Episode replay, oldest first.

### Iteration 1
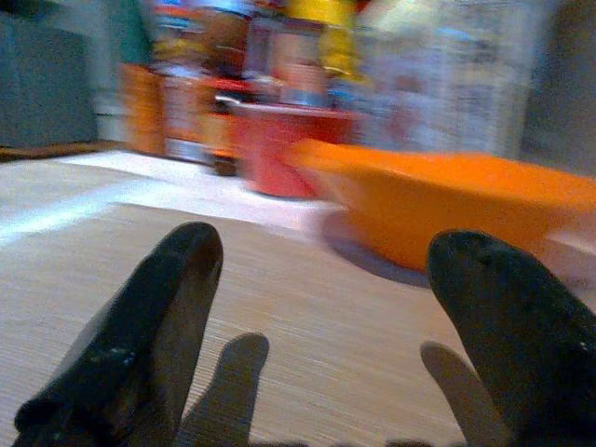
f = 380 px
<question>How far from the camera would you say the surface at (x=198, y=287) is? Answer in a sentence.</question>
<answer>The depth is 3.2 in.</answer>

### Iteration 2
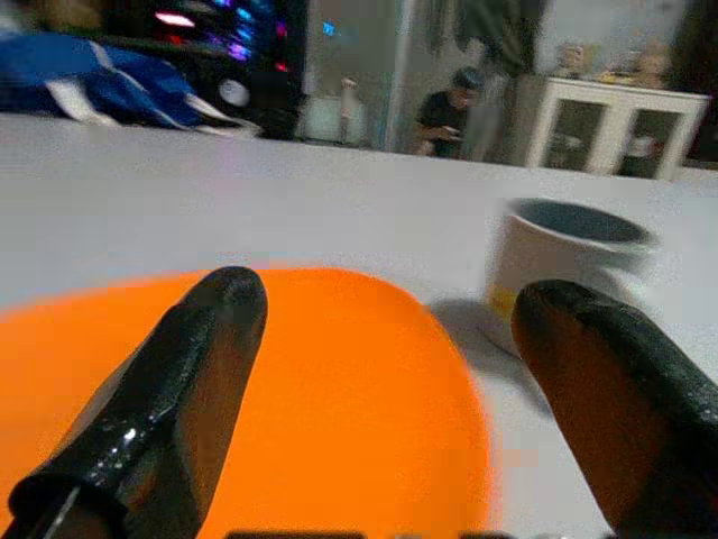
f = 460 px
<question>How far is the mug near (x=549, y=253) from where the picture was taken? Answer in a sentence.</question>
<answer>I'd say 9.2 in.</answer>
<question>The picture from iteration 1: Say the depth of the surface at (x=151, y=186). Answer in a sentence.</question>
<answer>The depth is 13.7 in.</answer>
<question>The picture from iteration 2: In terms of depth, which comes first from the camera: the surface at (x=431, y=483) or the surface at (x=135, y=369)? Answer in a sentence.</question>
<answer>The surface at (x=135, y=369) is the nearer one.</answer>
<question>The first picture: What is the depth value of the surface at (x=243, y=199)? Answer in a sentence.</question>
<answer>The surface at (x=243, y=199) sits about 13.2 in away.</answer>
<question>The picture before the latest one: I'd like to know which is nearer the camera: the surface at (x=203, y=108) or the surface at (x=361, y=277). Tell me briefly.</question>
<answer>The surface at (x=361, y=277), it seems.</answer>
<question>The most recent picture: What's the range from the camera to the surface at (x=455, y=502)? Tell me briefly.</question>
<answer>Somewhere near 6.4 in.</answer>
